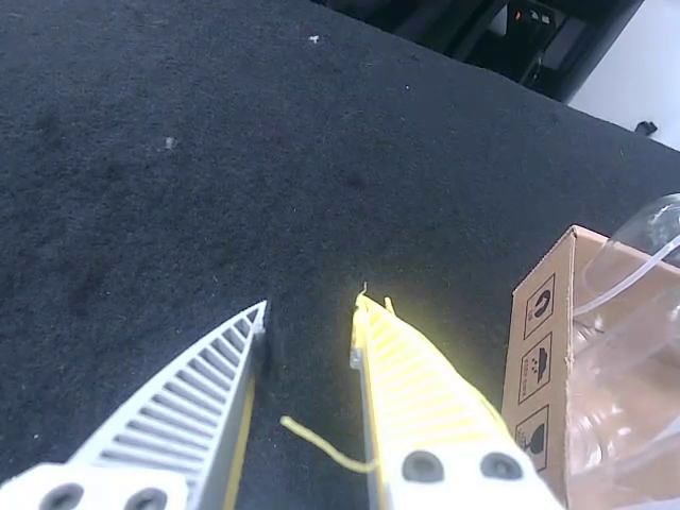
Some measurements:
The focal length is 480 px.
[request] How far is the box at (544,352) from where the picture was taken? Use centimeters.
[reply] From where the picture was taken, the box at (544,352) is about 19.1 centimeters away.
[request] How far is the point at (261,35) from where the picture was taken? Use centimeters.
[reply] From where the picture was taken, the point at (261,35) is about 35.2 centimeters away.
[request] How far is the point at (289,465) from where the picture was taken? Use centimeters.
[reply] From where the picture was taken, the point at (289,465) is about 17.4 centimeters away.
